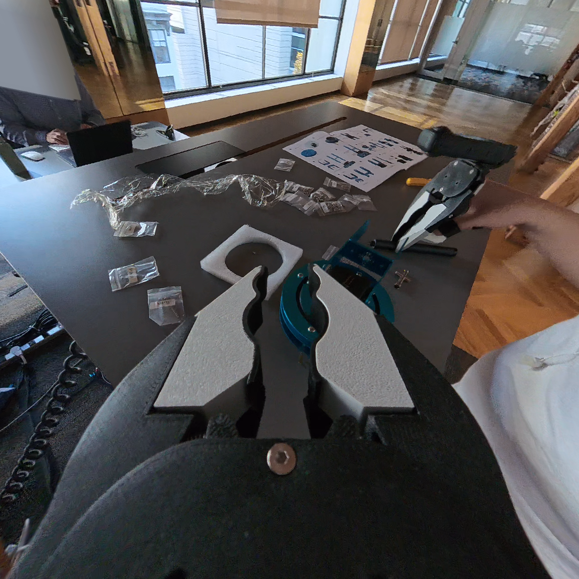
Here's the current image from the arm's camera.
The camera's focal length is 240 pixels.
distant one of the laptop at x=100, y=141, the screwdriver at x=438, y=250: The laptop
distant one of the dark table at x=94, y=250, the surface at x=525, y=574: The dark table at x=94, y=250
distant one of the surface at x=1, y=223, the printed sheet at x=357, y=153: The printed sheet at x=357, y=153
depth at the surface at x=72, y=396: 120 centimetres
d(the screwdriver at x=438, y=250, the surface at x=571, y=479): 33 centimetres
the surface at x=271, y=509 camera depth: 4 centimetres
